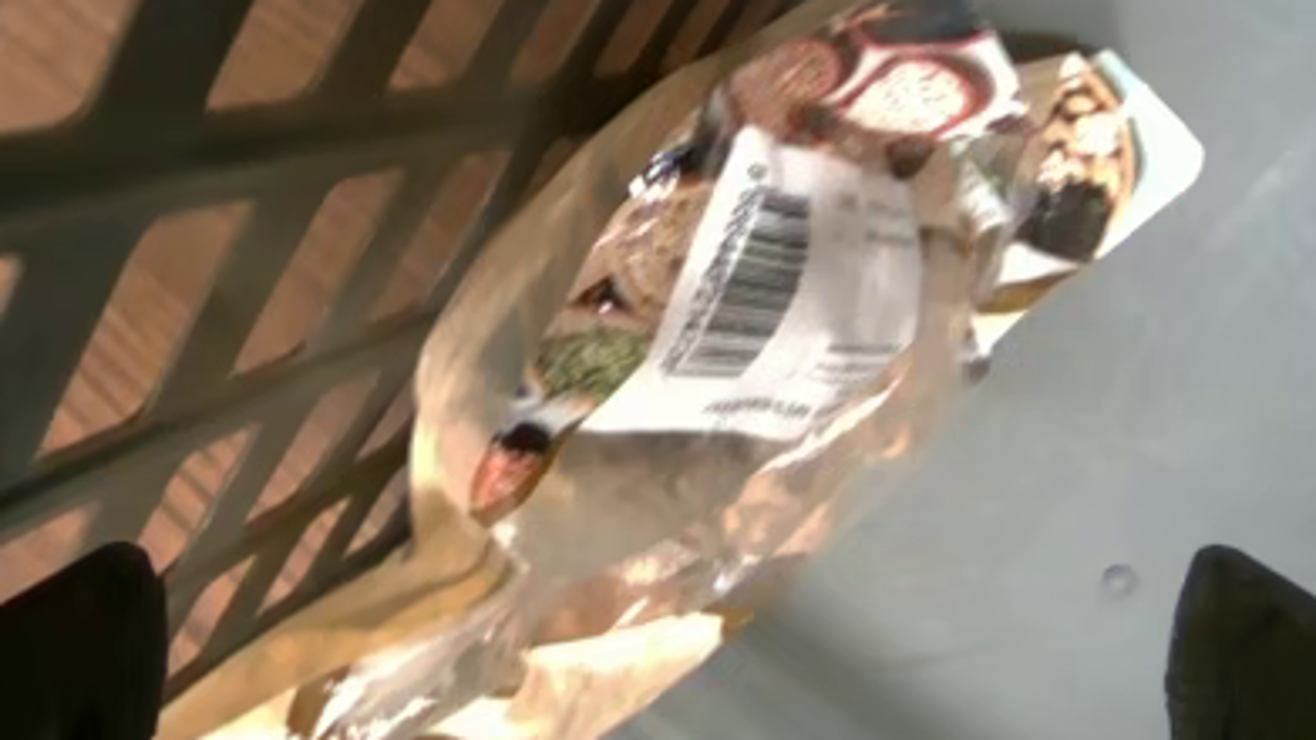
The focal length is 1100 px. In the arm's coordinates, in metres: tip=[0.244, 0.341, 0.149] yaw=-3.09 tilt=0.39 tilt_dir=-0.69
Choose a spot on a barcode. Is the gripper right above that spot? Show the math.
Barcode: pixel (762, 280)
Where the gripper would land: (751, 414)
Offset right in the image ≈ 0.003 m
Offset up in the image ≈ 0.021 m
Image right, in the arm's axes = (cos(yaw), sin(yaw)) = (cos(-3.09), sin(-3.09)) = (-0.999, -0.052)
Image up, in the arm's axes = (-sin(yaw), cos(yaw)) = (0.052, -0.999)
Move = offset right × image right + offset up × image up = 0.003 × (-0.999, -0.052) + 0.021 × (0.052, -0.999) = (-0.002, -0.021) m
New position = tip + move = (0.244, 0.341) + (-0.002, -0.021) = (0.242, 0.320) m
Distance to move = √((-0.002)² + (-0.021)²) = 0.021 m
Lined up (within 0.02 m)? 0.021 ≥ 0.02, so no
